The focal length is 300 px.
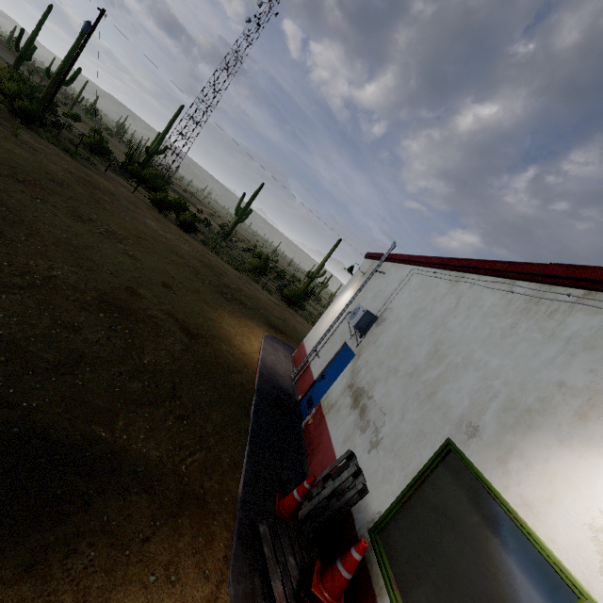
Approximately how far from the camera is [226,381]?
701cm

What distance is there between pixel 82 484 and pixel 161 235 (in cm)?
1471

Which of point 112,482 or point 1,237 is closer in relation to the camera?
point 112,482

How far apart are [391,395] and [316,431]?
227 centimetres

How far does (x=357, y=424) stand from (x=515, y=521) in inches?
117

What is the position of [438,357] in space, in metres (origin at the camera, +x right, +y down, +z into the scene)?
(2.14, 0.87, 4.70)

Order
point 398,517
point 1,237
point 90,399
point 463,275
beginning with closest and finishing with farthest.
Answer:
point 398,517 → point 90,399 → point 463,275 → point 1,237

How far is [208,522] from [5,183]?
10578mm

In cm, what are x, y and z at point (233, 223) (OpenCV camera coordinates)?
(-924, -1051, 4078)

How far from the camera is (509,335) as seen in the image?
3.83 metres

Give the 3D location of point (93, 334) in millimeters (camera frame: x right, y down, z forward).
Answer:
(-3644, 570, 5289)

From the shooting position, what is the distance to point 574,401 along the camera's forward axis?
278 centimetres

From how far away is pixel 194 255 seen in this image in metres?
16.8

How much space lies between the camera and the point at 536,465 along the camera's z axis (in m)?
2.72

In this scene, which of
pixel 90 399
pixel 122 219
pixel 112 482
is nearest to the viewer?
pixel 112 482

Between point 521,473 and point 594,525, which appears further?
point 521,473

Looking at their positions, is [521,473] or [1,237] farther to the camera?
[1,237]

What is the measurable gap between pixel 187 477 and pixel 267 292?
69.4 ft

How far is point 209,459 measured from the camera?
15.0 ft

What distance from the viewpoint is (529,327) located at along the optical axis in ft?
12.0

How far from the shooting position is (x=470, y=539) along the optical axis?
2861 millimetres

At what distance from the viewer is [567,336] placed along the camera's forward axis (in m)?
3.20

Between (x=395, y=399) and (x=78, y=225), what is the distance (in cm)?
1029
